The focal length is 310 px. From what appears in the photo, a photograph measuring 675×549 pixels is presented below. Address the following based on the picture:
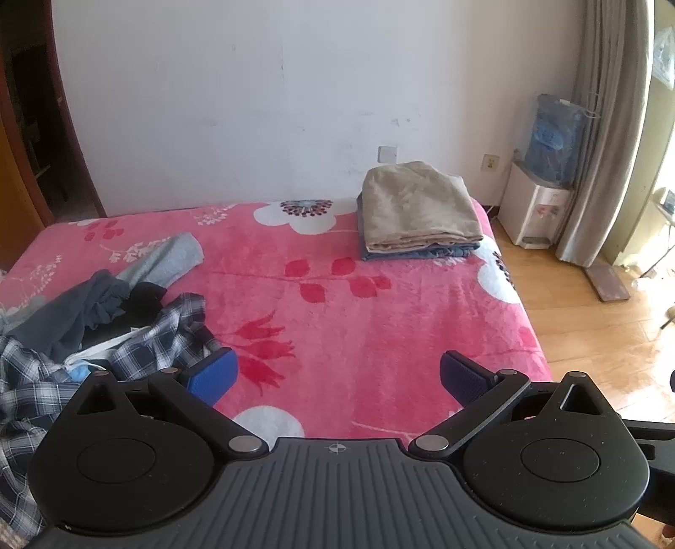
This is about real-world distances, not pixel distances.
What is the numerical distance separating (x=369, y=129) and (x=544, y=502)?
138.9 cm

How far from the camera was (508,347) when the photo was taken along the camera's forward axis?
41.6cm

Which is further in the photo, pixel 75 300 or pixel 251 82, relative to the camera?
pixel 251 82

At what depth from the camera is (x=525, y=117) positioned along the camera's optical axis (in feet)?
3.643

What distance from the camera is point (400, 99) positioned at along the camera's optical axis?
1.144 metres

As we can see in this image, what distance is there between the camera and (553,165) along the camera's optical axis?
41.24 inches

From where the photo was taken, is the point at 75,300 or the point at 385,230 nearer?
the point at 75,300

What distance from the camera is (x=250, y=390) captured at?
390mm

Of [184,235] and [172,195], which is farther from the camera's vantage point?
[172,195]

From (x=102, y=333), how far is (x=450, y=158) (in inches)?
56.74

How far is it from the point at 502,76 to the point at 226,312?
53.31 inches

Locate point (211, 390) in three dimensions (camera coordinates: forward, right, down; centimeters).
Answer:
(11.4, -4.9, 4.6)

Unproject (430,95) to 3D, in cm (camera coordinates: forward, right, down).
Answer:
(111.8, 39.6, -74.9)

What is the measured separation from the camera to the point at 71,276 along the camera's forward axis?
0.537 metres

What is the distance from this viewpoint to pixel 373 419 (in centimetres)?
36.0

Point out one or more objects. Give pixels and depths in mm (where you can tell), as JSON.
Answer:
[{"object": "dark garment", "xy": [85, 308], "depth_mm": 340}, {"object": "water dispenser", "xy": [536, 210]}, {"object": "pink floral blanket", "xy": [337, 304], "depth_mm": 497}, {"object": "plaid shirt", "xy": [160, 342], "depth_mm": 391}]

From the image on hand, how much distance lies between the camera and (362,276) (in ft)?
1.761

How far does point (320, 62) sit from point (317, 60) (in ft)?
0.049
